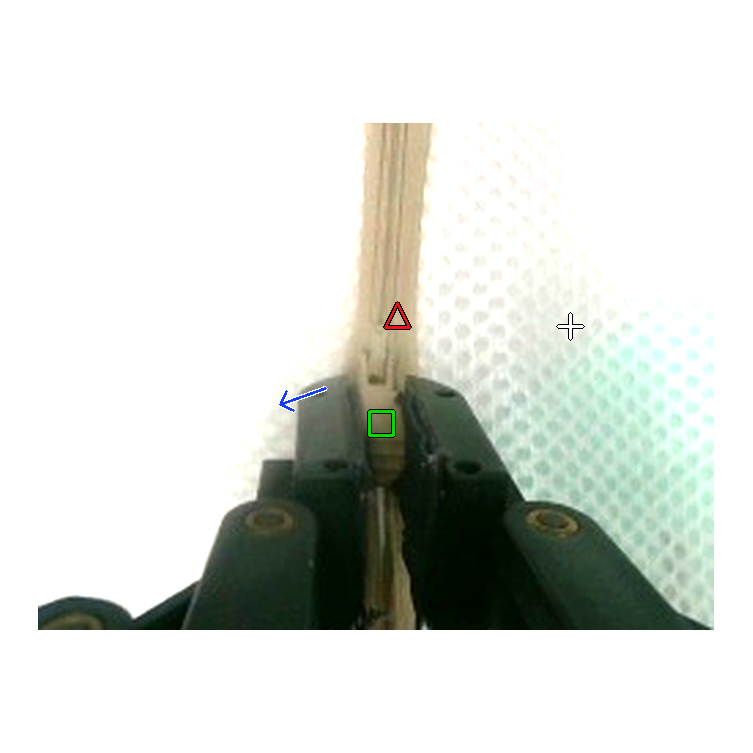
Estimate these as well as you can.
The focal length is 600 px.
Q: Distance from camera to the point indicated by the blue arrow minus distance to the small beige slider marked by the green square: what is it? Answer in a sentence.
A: The point indicated by the blue arrow sits deeper in the scene than the small beige slider marked by the green square, by 21 mm.
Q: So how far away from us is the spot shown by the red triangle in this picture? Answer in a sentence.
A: Seen from the camera, the spot shown by the red triangle lies at a depth of 100 mm.
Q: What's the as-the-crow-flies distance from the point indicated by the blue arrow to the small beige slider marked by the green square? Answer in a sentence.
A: The 3D distance between the point indicated by the blue arrow and the small beige slider marked by the green square comes to 28 mm.
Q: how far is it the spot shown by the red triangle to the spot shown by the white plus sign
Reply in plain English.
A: Straight-line distance, the spot shown by the red triangle to the spot shown by the white plus sign: 44 mm.
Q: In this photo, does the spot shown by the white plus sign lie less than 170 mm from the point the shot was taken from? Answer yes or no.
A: Yes
